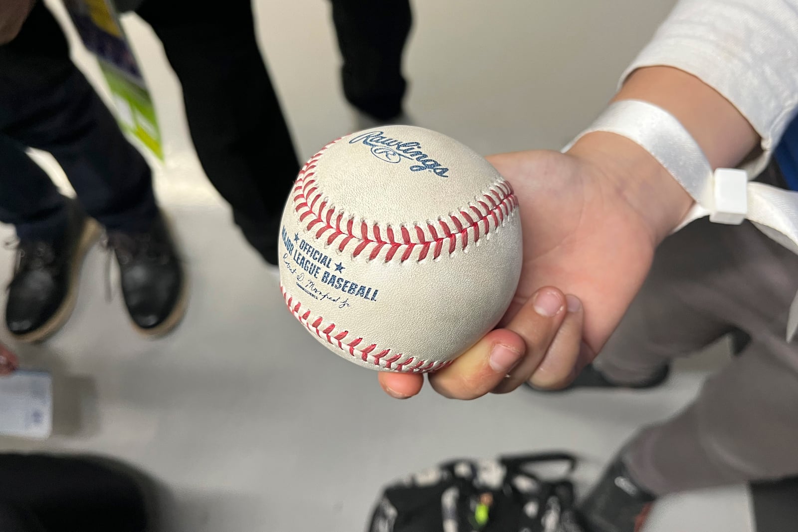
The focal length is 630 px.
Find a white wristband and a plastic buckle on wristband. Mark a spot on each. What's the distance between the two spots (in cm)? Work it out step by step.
White wristband: at (678, 159), depth ≈ 22.2 cm
Plastic buckle on wristband: at (729, 195), depth ≈ 20.9 cm
Offset in the image plane ≈ 1.8 cm
Depth offset = 22.2 − 20.9 = 1.3 cm
Straight-line distance = √(offset in the image plane² + depth offset²) = √(1.8² + 1.3²) = 2.2 cm
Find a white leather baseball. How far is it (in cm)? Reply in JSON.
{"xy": [400, 247], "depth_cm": 18.3}
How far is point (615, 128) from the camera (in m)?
0.232
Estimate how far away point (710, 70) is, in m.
0.217
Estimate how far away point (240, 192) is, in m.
0.294
